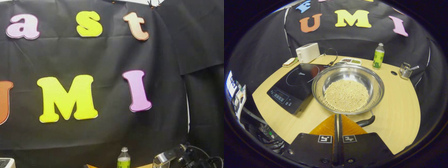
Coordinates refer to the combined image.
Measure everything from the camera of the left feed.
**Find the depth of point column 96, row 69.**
42.3 inches

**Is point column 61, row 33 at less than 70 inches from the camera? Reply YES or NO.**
YES

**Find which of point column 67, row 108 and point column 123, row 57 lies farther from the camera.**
Point column 123, row 57

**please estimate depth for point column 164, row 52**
49.5 inches

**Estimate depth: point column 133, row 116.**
41.2 inches

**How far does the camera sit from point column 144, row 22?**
51.1 inches

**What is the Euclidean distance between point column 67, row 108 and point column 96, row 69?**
13.4 inches

